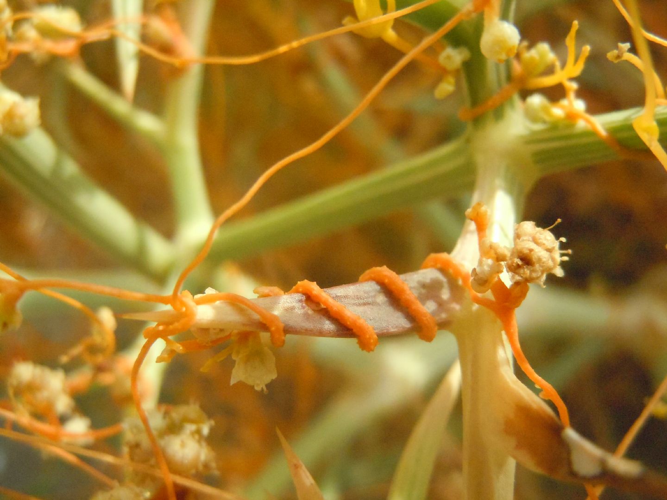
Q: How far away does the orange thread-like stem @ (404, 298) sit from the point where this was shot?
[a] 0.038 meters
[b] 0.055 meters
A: b
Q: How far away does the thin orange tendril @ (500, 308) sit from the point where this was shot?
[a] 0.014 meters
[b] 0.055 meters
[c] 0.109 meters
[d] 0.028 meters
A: b
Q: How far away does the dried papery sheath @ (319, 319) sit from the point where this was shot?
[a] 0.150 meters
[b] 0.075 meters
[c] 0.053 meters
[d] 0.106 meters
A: c
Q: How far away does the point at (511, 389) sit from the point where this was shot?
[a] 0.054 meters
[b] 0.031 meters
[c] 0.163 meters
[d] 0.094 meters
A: a
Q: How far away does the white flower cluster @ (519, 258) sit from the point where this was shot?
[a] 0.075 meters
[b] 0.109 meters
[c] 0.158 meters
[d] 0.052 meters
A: d
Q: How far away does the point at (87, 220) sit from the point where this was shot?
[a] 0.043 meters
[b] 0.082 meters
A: b
